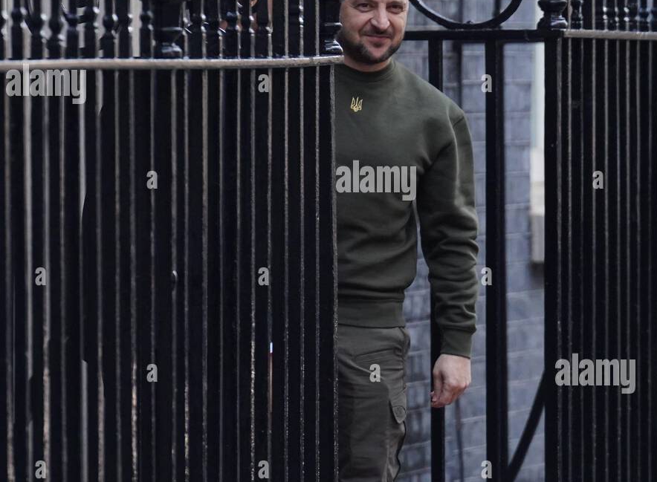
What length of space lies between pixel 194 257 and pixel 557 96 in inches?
67.8

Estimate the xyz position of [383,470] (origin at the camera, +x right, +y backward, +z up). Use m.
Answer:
(0.17, -5.12, -0.73)

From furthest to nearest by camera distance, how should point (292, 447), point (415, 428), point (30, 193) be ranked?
point (415, 428), point (292, 447), point (30, 193)

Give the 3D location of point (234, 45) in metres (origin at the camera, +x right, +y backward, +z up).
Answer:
(-0.25, -4.33, 0.52)

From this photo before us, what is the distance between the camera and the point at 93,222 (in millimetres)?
3968

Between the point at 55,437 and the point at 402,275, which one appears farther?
the point at 402,275

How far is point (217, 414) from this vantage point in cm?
430

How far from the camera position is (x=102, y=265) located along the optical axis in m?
4.00

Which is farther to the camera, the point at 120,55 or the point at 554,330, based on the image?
the point at 554,330

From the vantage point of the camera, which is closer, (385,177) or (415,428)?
(385,177)

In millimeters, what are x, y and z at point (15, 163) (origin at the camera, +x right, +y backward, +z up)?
(-727, -3780, 181)

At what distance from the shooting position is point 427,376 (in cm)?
846

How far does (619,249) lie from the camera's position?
220 inches

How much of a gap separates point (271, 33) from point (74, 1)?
2.37ft

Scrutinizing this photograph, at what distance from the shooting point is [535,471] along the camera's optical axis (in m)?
9.35

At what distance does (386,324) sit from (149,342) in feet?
4.11

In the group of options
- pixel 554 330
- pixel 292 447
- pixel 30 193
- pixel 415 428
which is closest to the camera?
pixel 30 193

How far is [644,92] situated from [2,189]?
271 cm

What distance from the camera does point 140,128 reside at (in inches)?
160

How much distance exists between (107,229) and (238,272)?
46 cm

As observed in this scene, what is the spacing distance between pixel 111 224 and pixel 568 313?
2.04 metres

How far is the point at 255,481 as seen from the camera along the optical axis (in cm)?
442

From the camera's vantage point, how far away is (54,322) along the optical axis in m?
3.88
